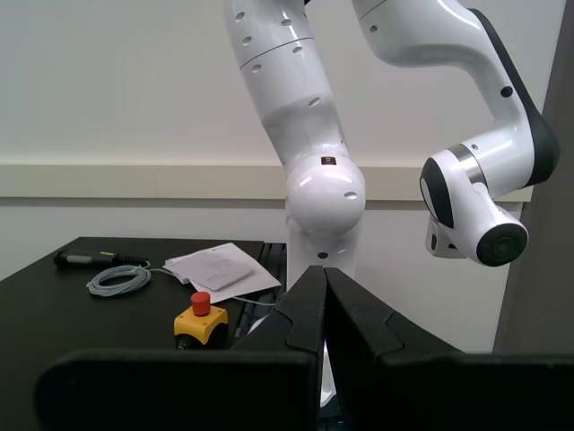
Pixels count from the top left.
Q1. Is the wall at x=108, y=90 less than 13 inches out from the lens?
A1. Nope.

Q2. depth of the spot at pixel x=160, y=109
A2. 26.1 inches.

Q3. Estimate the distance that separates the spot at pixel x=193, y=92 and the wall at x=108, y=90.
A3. 6.2 inches.

